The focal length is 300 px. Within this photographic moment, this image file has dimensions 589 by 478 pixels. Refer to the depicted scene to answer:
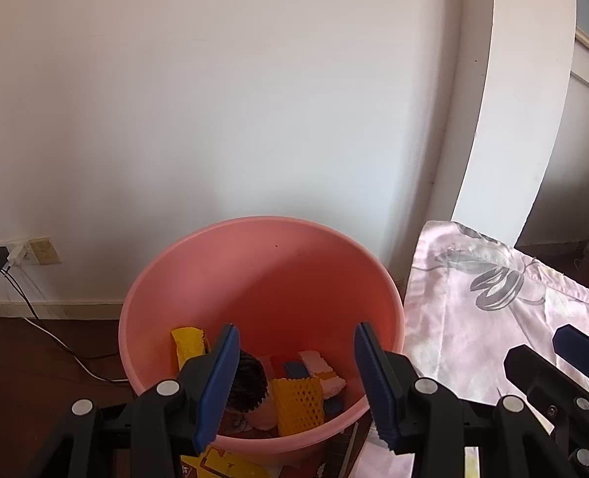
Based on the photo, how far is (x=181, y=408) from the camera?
0.07m

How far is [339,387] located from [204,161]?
483mm

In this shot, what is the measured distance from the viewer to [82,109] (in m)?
0.46

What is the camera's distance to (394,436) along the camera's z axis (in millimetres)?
62

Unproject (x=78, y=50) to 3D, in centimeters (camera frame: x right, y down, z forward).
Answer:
(-41.6, -37.1, 38.4)

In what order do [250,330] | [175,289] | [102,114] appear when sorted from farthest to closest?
[102,114] > [250,330] > [175,289]

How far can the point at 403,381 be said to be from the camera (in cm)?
7.9

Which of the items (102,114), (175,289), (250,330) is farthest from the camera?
(102,114)

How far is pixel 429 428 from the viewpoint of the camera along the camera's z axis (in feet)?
0.19

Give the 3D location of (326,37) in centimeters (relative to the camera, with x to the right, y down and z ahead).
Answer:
(5.7, -36.9, 46.0)

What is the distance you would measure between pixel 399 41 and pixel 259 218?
1.508 feet

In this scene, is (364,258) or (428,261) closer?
(364,258)

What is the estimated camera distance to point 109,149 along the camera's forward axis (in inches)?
20.80

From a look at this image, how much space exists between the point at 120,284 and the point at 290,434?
69.1cm

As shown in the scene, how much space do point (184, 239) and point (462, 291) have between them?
0.29 metres

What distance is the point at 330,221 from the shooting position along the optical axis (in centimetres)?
71.2

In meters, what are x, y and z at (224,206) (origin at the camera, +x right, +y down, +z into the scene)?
(-0.154, -0.071, 0.652)

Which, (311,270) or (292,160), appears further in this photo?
(292,160)

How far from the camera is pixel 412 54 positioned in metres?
0.48

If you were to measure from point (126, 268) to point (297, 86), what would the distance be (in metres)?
0.61

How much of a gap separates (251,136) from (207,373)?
542 mm

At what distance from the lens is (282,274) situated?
33.4 cm
